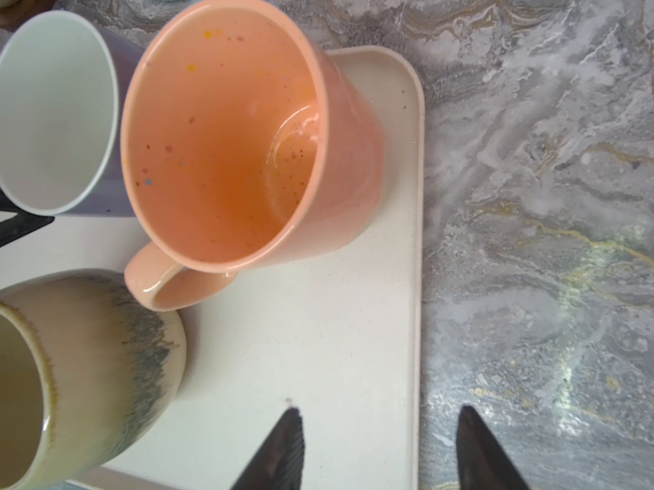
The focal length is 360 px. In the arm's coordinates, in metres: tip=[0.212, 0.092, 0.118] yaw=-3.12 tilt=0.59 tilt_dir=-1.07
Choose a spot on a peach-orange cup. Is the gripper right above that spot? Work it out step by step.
Peach-orange cup: at (255, 136)
Where the gripper would land: (432, 331)
Gap right in the picture ≈ -0.093 m
Gap up in the picture ≈ 0.101 m
Picture right, in the arm's axes = (cos(yaw), sin(yaw)) = (cos(-3.12), sin(-3.12)) = (-1.000, -0.022)
Picture up, in the arm's axes = (-sin(yaw), cos(yaw)) = (0.022, -1.000)
Move = gap right × picture right + gap up × picture up = -0.093 × (-1.000, -0.022) + 0.101 × (0.022, -1.000) = (0.095, -0.099) m
Target = tip + move = (0.212, 0.092) + (0.095, -0.099) = (0.307, -0.007) m
Distance to move = √(0.095² + (-0.099)²) = 0.137 m
Lined up (within 0.02 m)? 0.137 ≥ 0.02, so no
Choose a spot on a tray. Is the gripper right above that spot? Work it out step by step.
Tray: at (308, 336)
Where the gripper would land: (432, 331)
Gap right in the picture ≈ -0.074 m
Gap up in the picture ≈ -0.007 m
Picture right, in the arm's axes = (cos(yaw), sin(yaw)) = (cos(-3.12), sin(-3.12)) = (-1.000, -0.022)
Picture up, in the arm's axes = (-sin(yaw), cos(yaw)) = (0.022, -1.000)
Move = gap right × picture right + gap up × picture up = -0.074 × (-1.000, -0.022) + (-0.007) × (0.022, -1.000) = (0.074, 0.009) m
Target = tip + move = (0.212, 0.092) + (0.074, 0.009) = (0.286, 0.101) m
Distance to move = √(0.074² + 0.009²) = 0.075 m
Lined up (within 0.02 m)? 0.075 ≥ 0.02, so no
